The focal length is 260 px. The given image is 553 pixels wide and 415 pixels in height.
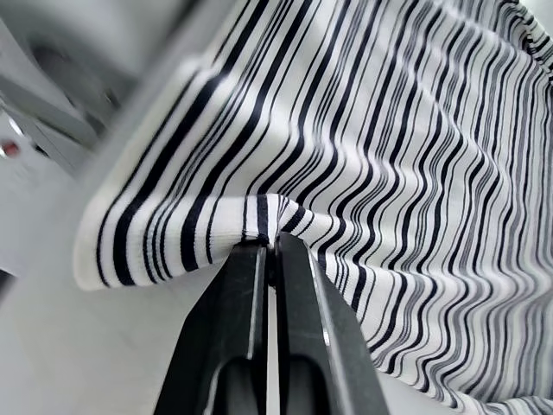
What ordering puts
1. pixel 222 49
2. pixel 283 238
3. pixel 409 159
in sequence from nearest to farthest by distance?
pixel 283 238
pixel 222 49
pixel 409 159

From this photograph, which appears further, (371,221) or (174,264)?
(371,221)

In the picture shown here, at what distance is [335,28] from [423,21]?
72mm

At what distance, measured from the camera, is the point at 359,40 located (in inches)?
5.59

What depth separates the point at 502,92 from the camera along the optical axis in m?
0.186

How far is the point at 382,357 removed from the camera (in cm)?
14.3

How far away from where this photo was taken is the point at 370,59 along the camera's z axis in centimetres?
14.5

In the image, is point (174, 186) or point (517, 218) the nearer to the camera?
point (174, 186)

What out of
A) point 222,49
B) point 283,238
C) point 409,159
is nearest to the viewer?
point 283,238

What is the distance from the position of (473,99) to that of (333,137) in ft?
0.401

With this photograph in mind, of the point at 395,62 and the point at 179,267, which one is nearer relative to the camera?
the point at 179,267

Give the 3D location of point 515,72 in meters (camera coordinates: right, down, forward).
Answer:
(0.175, -0.111, 0.190)

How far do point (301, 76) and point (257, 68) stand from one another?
0.070 feet

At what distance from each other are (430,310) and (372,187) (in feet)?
0.270

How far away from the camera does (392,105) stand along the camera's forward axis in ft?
0.498

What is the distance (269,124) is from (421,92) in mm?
111

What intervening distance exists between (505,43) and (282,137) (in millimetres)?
205

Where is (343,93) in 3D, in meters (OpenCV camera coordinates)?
(0.034, -0.067, 0.136)

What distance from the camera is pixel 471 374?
0.169 meters

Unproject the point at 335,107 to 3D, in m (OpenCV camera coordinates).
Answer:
(0.029, -0.058, 0.133)

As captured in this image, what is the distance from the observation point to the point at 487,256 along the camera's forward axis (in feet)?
0.557

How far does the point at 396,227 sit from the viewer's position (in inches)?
5.69

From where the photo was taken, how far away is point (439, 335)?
157 mm
